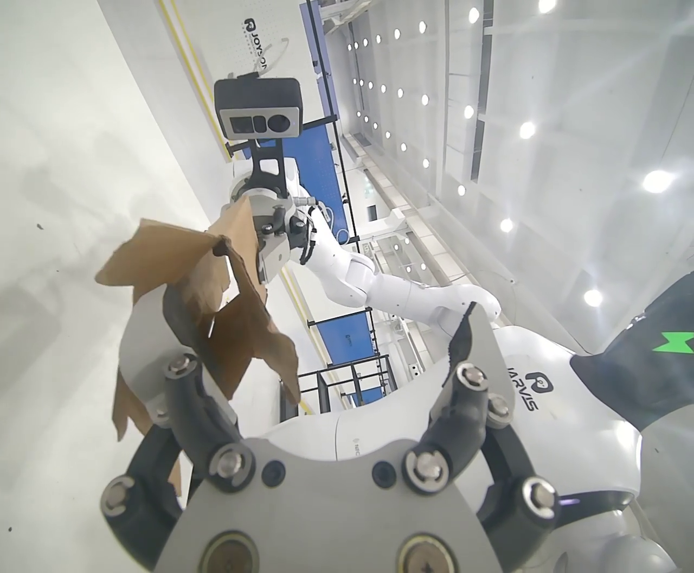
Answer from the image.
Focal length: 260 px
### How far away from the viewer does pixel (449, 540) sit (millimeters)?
Around 46mm.

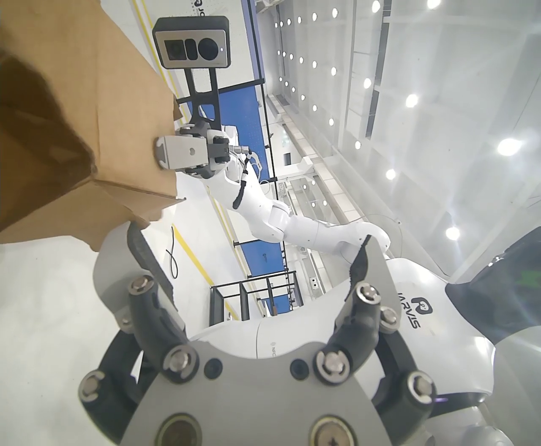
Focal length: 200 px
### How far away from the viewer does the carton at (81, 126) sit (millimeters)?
Around 61mm.

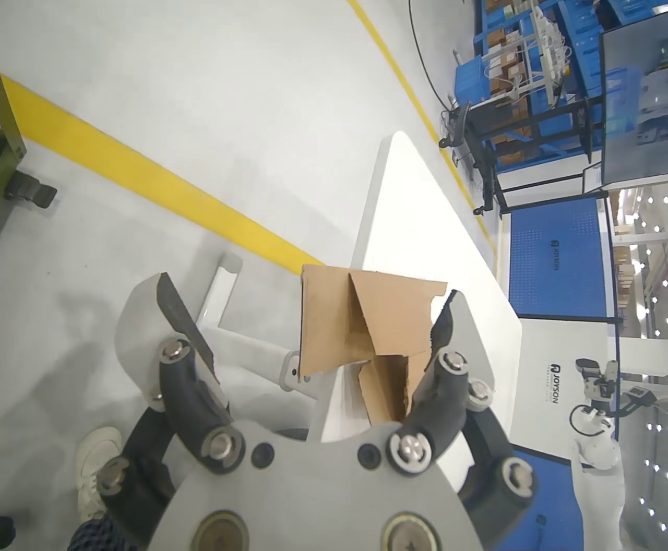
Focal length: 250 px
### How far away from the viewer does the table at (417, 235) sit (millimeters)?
Around 288mm.

